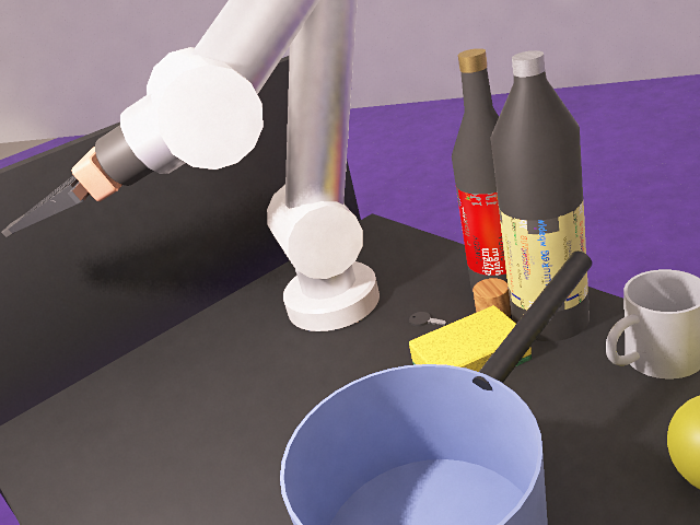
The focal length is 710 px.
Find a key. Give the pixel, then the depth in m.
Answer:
(423,319), 0.872 m

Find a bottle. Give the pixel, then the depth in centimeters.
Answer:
(539, 194), 70.0 centimeters

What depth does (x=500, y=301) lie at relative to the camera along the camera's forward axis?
824 mm

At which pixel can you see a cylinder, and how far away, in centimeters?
(492, 295), 82.2 centimeters

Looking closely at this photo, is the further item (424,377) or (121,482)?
(121,482)

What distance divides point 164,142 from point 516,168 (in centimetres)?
34.0

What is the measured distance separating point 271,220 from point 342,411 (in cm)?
34.5

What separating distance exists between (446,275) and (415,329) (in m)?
0.124

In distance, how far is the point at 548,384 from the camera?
0.732 meters

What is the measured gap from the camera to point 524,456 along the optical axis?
0.584m

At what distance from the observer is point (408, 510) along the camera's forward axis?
2.058ft

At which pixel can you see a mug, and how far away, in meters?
[663,333], 0.676 meters

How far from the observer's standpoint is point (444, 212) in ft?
8.626

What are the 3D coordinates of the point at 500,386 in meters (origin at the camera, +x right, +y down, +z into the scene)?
(0.123, 0.102, 0.577)

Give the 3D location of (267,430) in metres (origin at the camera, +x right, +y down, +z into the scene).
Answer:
(-0.089, 0.181, 0.764)

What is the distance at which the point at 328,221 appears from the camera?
2.749 feet

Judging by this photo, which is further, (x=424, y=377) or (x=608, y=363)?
(x=608, y=363)

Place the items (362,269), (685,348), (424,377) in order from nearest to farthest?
(424,377)
(685,348)
(362,269)

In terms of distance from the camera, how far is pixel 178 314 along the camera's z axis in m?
1.052

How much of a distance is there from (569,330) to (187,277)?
55.1cm

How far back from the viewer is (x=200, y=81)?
2.056ft
